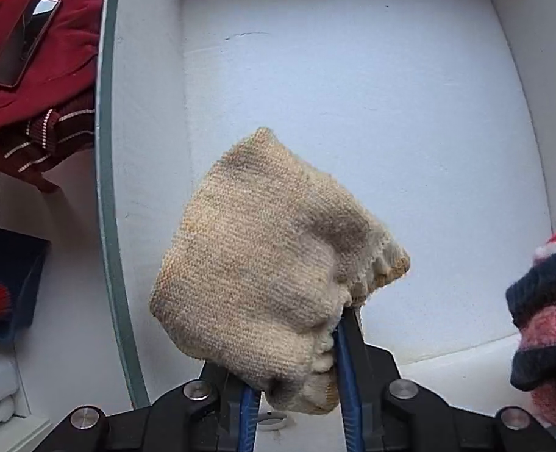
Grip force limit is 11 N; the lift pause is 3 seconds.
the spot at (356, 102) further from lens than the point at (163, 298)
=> yep
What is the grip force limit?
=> 11 N
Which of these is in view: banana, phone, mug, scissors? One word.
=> phone
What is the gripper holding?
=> a beige knitted cloth item
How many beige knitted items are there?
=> There is one beige knitted item.
